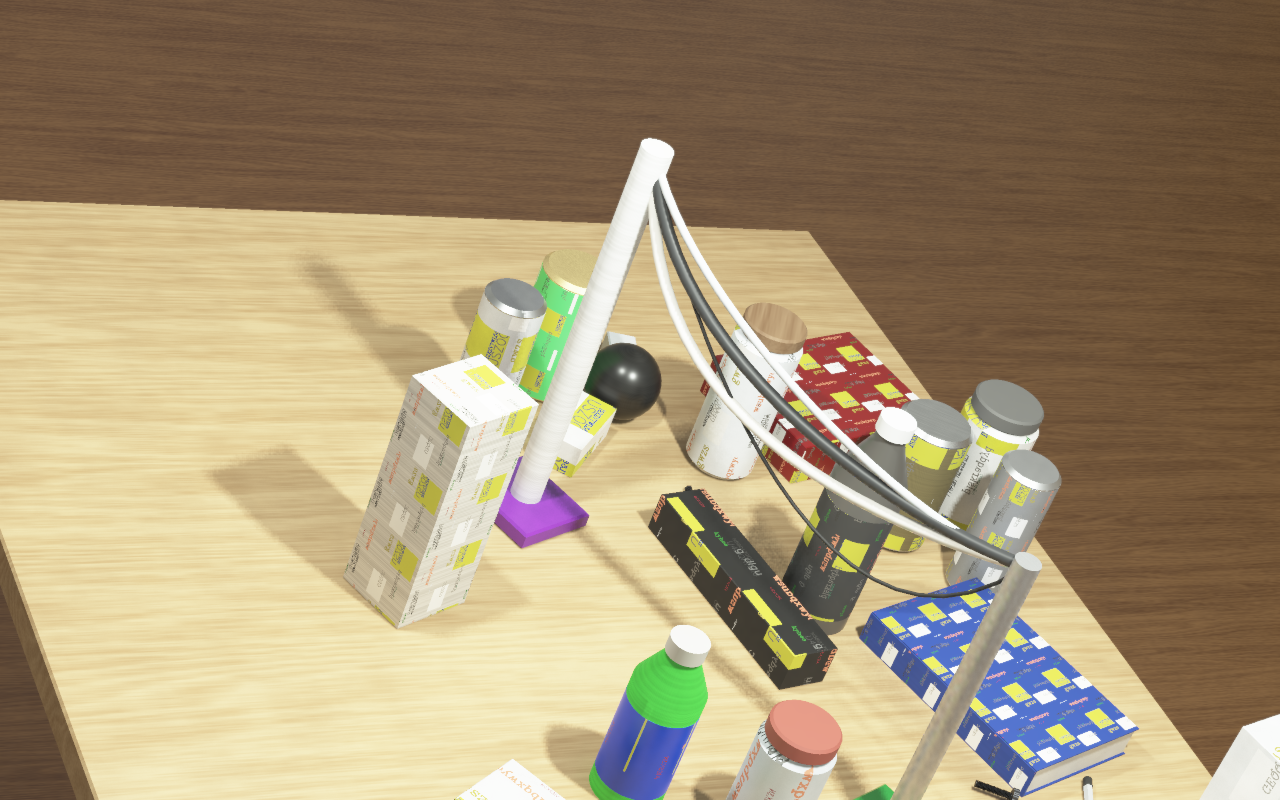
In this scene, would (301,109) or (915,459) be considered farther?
(301,109)

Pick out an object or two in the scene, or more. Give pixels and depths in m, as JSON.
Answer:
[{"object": "box", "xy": [742, 588], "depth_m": 2.248}, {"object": "bottle", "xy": [654, 720], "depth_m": 1.997}]

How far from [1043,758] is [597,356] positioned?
520 millimetres

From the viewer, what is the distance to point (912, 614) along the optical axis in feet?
7.572

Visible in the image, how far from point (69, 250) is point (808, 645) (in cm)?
71.2

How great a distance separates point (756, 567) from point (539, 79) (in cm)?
228.5

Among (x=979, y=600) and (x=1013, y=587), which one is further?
(x=979, y=600)

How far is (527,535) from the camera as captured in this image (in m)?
2.251

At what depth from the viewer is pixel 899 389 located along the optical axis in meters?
2.560

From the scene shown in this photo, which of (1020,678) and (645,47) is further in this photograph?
(645,47)

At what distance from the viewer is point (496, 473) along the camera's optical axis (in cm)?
209.2

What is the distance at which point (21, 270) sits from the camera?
2343 millimetres

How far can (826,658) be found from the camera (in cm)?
222.6

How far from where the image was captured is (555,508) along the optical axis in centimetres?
229.1

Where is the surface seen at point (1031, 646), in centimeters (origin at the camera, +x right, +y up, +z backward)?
(32.2, -20.2, -232.6)

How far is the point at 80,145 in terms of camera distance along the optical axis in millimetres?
3875

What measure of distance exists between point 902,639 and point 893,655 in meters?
0.017

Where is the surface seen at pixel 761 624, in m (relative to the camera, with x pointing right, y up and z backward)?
(0.096, -0.177, -2.228)
